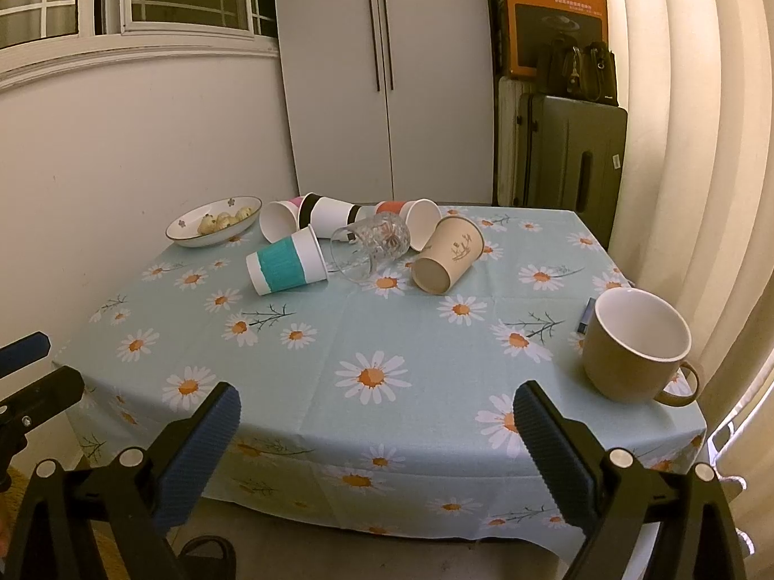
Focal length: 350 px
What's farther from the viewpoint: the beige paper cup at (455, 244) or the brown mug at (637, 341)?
The beige paper cup is further.
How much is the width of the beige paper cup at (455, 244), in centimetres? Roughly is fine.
It measures about 6 centimetres.
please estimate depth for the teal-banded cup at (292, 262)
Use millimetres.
The camera is 406 millimetres from the teal-banded cup at (292, 262).
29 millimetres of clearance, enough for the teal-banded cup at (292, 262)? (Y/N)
N
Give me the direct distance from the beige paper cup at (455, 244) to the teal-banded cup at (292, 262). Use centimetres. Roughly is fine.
That's roughly 19 centimetres.
